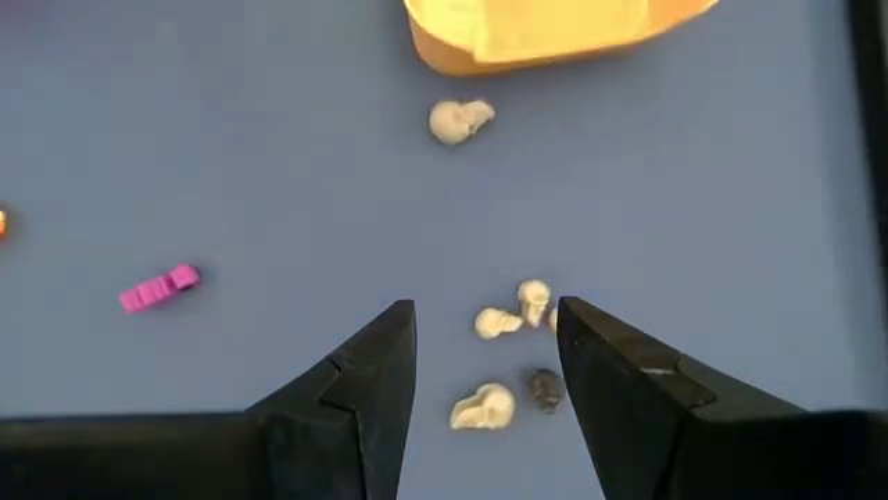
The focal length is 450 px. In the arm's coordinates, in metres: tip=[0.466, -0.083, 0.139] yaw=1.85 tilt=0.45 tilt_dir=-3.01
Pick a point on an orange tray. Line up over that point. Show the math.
Orange tray: at (514, 28)
Spot straight below the gripper: (443, 303)
Gap right in the image ≈ 0.038 m
Gap up in the image ≈ 0.152 m
Image right, in the arm's axes = (cos(yaw), sin(yaw)) = (cos(1.85), sin(1.85)) = (-0.276, 0.961)
Image up, in the arm's axes = (-sin(yaw), cos(yaw)) = (-0.961, -0.276)
Move = gap right · image right + gap up · image up = 0.038 · (-0.276, 0.961) + 0.152 · (-0.961, -0.276) = (-0.157, -0.005) m
New position = tip + move = (0.466, -0.083) + (-0.157, -0.005) = (0.309, -0.088) m
Length of the move = √((-0.157)² + (-0.005)²) = 0.157 m
Lined up already (within 0.02 m)? 0.157 ≥ 0.02, so no
